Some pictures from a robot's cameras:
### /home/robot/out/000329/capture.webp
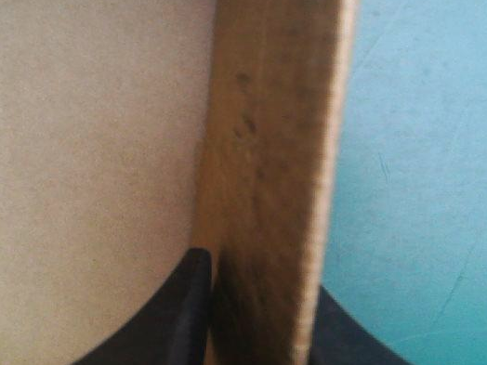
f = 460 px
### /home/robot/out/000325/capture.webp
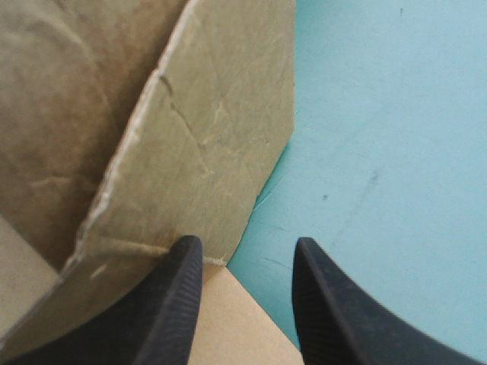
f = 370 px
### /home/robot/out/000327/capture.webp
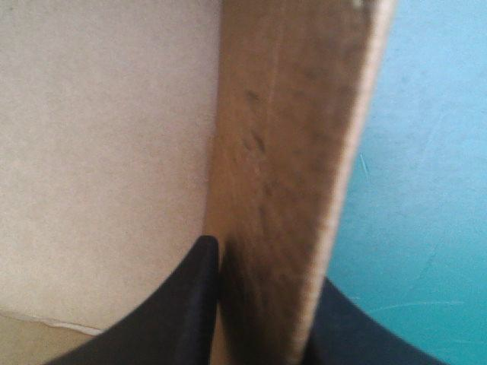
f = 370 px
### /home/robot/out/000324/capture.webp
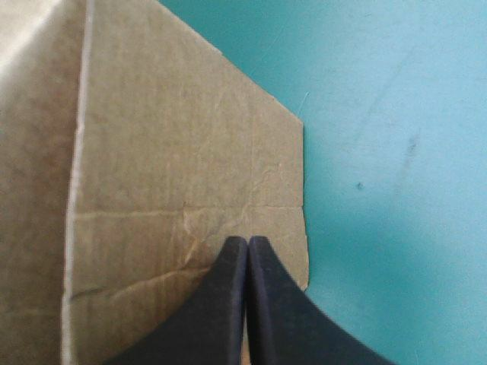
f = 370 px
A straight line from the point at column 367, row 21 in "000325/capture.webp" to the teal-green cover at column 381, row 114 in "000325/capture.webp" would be 8 cm long.
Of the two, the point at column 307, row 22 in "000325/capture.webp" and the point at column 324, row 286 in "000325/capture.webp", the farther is the point at column 307, row 22 in "000325/capture.webp".
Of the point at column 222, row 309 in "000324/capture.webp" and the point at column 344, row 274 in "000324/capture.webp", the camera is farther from the point at column 344, row 274 in "000324/capture.webp".
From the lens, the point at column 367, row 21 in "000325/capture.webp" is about 30 cm away.
